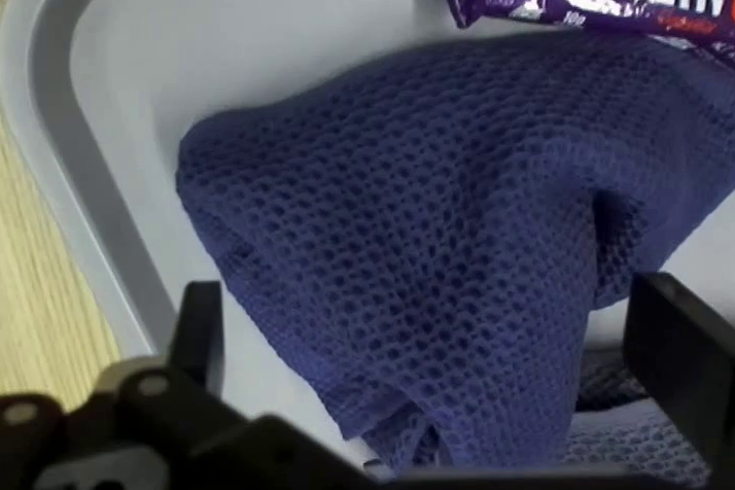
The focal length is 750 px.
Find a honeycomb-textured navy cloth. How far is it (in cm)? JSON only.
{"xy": [434, 206], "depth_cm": 22.3}
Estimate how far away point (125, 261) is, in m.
0.268
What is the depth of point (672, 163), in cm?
22.8
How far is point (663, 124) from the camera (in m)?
0.233
